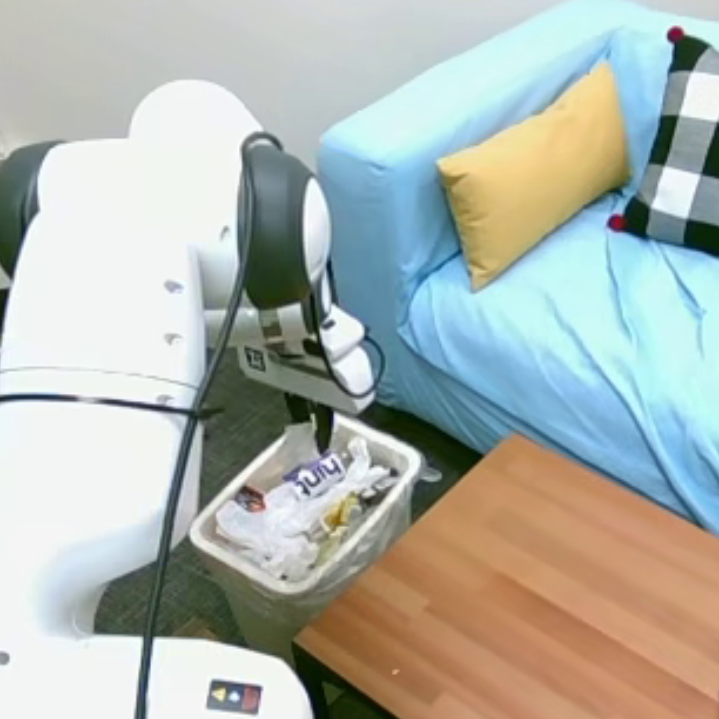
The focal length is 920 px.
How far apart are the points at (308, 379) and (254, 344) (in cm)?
15.4
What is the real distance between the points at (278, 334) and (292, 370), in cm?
16.8
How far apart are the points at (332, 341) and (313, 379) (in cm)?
7.6
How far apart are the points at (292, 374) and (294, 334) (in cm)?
17.1
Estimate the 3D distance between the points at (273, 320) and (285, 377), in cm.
20.2
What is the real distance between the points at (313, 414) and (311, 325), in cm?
22.6
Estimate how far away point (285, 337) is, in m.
0.988
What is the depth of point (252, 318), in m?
0.964
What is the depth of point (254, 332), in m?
0.975
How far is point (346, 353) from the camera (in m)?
1.085
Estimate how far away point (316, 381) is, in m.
1.134
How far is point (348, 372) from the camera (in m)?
1.090
